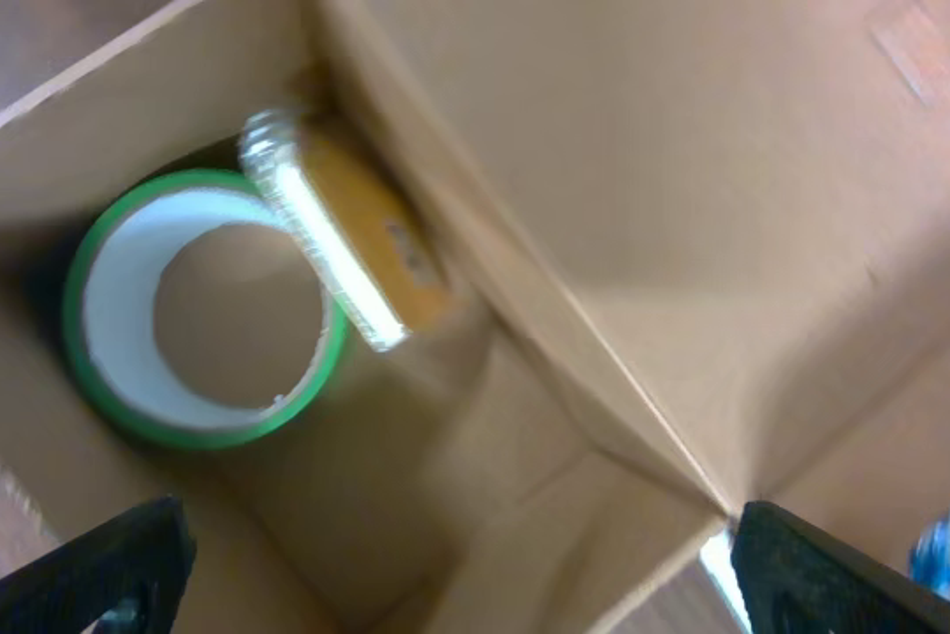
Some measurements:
How should I move — left/right, up/down — so the gripper aims at the box near (x=709, y=176)? -> 65mm to the right, 42mm up
how far forward must the claw go to be level with the box near (x=709, y=176) -> 82mm
